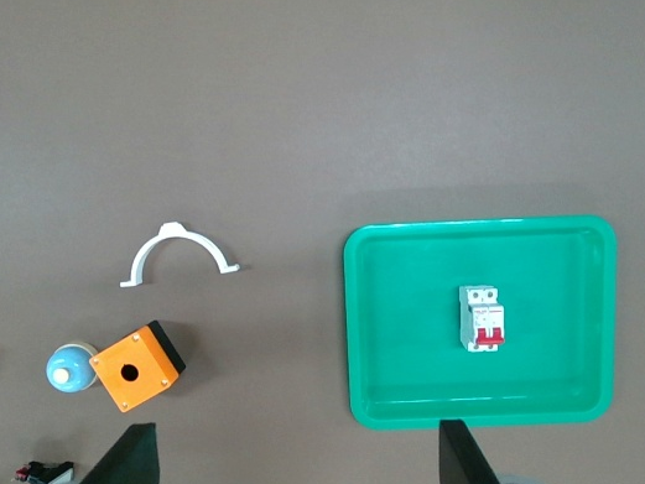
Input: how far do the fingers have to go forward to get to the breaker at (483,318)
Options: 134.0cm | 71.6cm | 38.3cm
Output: 38.3cm
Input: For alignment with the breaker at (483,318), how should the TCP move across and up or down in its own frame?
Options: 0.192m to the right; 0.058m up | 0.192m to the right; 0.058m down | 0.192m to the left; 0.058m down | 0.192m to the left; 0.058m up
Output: 0.192m to the right; 0.058m down
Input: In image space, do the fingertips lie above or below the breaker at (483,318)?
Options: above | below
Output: below
